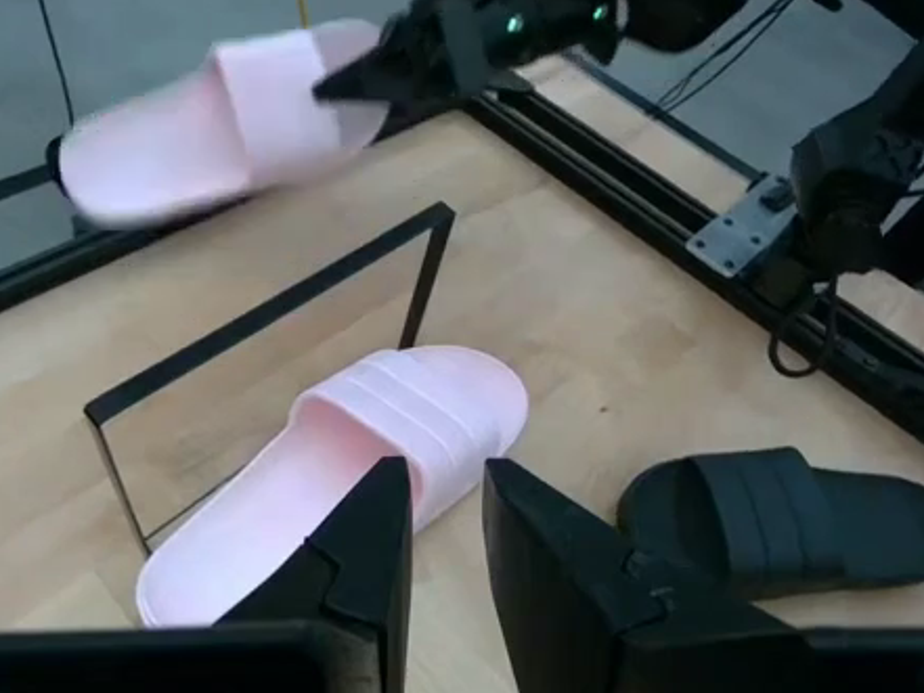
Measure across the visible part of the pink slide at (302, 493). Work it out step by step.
Actual size ~ 24.5 cm
Edges: (136, 586), (515, 375)
Size in pixels = sqrt((515 - 136)**2 + (586 - 375)**2) = 434 px
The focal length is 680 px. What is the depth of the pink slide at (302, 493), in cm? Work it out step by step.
Distance from the camera = focal length * actual size / size in pixels = 680 * 24.5 / 434 = 38.4 cm
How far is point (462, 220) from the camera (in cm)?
61.9
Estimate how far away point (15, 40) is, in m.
2.10
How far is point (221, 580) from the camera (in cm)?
31.8
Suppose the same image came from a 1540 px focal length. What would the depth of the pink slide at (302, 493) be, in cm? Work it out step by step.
Distance from the camera = focal length * actual size / size in pixels = 1540 * 24.5 / 434 = 86.9 cm
